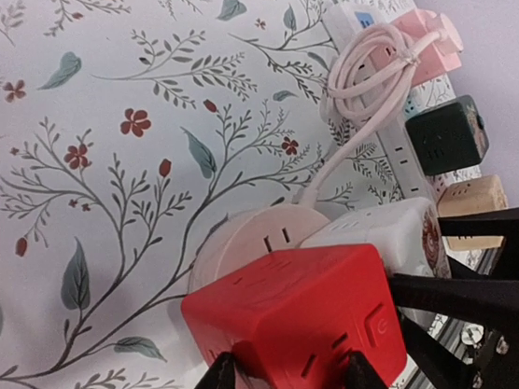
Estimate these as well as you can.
Q1. whats the distance to the red adapter at <290, 312> from the gripper fingers
Reply in plain English.
A1. I estimate 0.023 m.

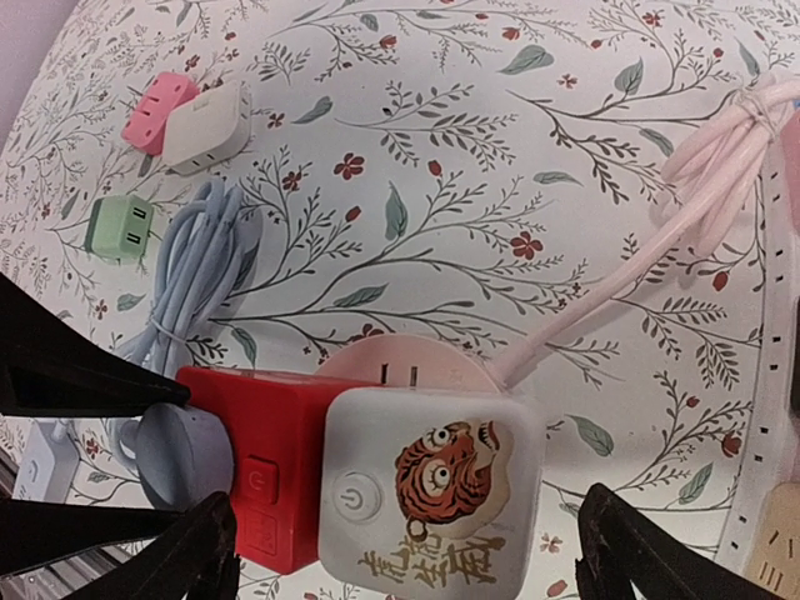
Q2. whats the distance to the glossy red square socket at <273, 413> from the gripper fingers
Reply in plain English.
A2. I estimate 0.047 m.

